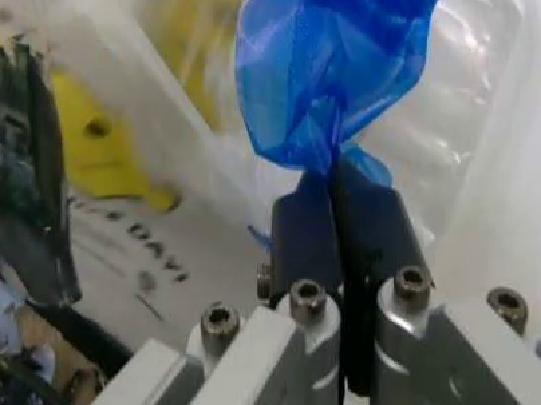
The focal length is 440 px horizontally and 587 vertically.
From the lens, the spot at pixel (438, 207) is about 31.3 cm away.
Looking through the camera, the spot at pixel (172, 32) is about 31.9 cm away.
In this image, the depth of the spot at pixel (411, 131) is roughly 30.4 cm.
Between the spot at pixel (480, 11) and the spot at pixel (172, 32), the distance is 21.4 cm.
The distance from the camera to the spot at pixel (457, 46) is 28.1 cm.
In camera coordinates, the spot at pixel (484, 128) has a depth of 29.8 cm.
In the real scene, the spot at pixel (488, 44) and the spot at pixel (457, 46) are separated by 1.9 cm, point to point.
